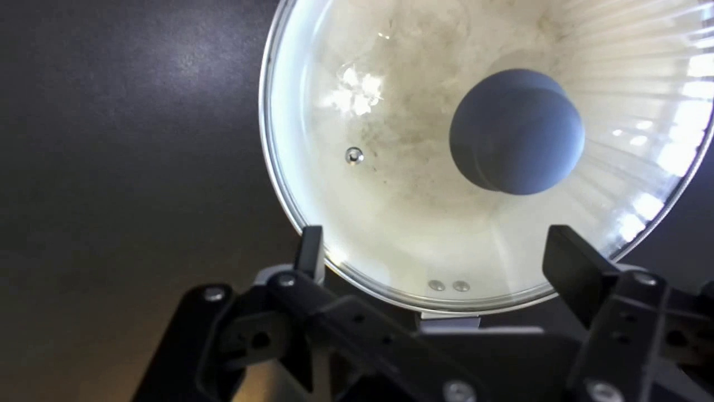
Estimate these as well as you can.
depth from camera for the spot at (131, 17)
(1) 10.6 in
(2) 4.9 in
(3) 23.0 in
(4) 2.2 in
1
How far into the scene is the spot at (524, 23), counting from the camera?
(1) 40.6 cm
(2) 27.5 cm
2
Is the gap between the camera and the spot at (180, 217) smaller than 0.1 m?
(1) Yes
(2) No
2
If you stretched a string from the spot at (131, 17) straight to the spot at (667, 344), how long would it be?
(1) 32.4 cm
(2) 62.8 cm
1
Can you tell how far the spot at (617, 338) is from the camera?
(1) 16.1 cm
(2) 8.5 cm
2
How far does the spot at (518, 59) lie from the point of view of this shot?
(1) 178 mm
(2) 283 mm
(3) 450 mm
2
